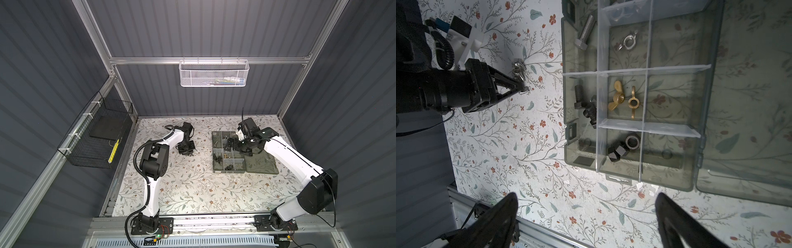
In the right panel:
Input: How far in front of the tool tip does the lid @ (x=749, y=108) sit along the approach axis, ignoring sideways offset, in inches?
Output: 4.2 in
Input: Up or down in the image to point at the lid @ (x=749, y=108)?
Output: up
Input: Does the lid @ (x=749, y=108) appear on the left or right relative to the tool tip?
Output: right
